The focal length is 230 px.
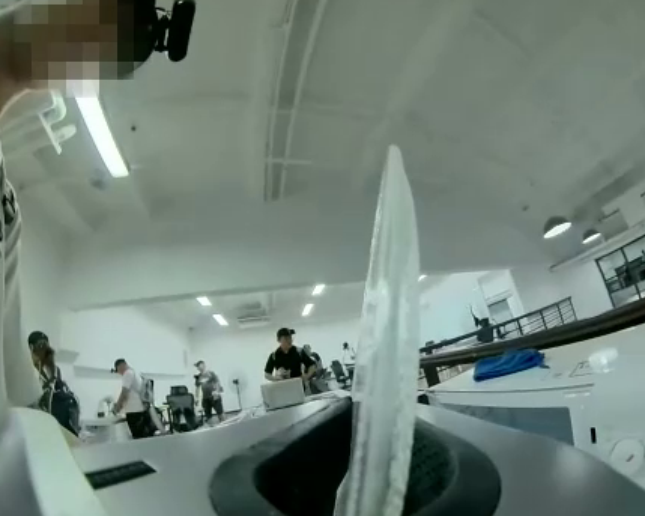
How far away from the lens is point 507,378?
0.965 ft

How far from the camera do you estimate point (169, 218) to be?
2.88 meters

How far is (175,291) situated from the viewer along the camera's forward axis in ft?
8.62

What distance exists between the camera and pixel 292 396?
7.219ft

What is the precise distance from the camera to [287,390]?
87.37 inches

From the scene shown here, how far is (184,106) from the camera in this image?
6.628ft

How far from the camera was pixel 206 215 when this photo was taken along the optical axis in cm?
298.7

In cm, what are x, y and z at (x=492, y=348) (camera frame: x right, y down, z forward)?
(71.9, 37.7, 74.8)

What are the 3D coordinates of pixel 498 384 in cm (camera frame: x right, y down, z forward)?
(31.0, 22.3, 29.0)

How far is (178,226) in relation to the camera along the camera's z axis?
2884 mm

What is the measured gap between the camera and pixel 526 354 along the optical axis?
31.8 cm

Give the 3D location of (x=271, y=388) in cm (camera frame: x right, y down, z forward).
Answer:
(-58.7, 136.6, 218.6)
